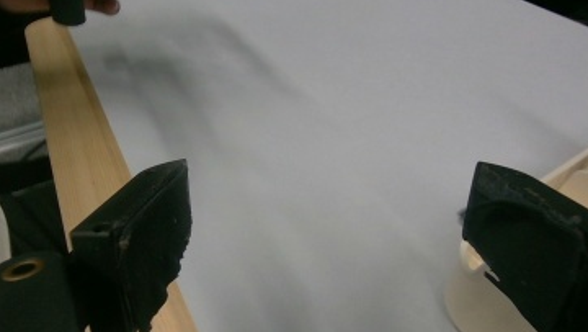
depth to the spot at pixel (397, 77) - 33.8 cm.
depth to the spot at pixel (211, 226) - 23.1 cm.
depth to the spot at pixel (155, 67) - 35.3 cm.
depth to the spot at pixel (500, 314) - 14.2 cm.
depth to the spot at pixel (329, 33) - 39.3 cm.
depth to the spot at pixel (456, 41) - 38.1 cm.
